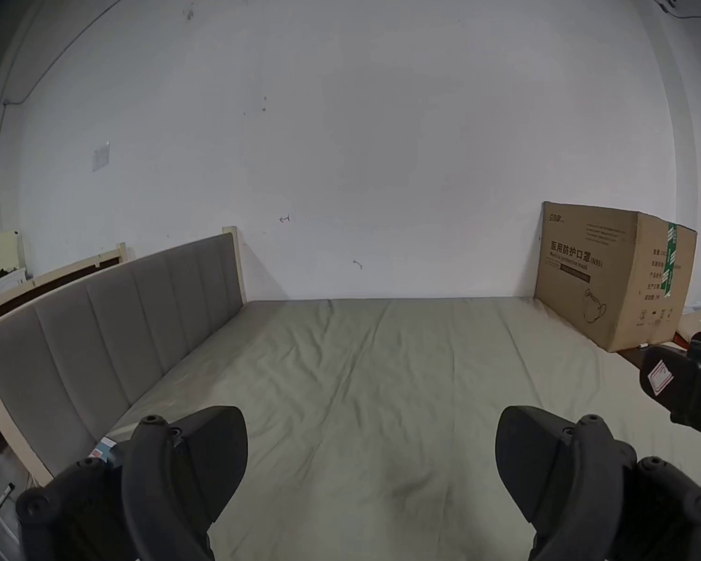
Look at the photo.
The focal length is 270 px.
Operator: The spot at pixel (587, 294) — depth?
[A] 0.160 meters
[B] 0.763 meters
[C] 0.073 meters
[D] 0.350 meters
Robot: [B] 0.763 meters
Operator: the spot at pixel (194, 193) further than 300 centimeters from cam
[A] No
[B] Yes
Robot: [A] No
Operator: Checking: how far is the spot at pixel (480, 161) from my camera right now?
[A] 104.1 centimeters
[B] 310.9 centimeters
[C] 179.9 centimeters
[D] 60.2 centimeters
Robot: [A] 104.1 centimeters
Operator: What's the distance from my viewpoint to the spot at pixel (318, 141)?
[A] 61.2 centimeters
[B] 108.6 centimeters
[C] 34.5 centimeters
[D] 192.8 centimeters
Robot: [B] 108.6 centimeters
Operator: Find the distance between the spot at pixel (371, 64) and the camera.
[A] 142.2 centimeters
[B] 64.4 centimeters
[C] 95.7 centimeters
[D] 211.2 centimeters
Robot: [C] 95.7 centimeters
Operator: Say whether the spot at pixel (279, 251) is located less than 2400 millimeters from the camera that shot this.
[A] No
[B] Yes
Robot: [B] Yes
